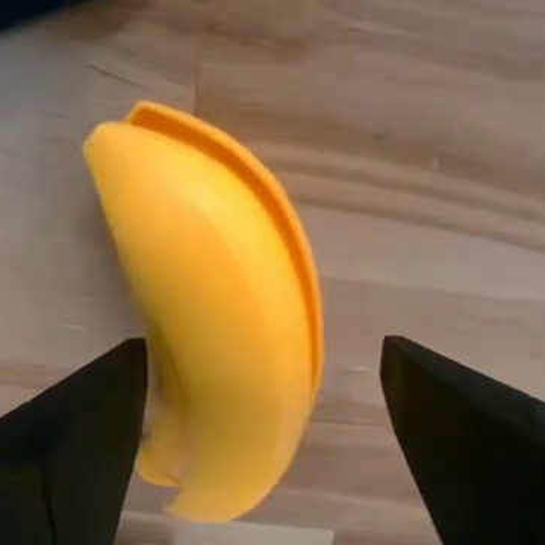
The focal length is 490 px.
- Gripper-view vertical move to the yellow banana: up
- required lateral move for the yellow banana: left
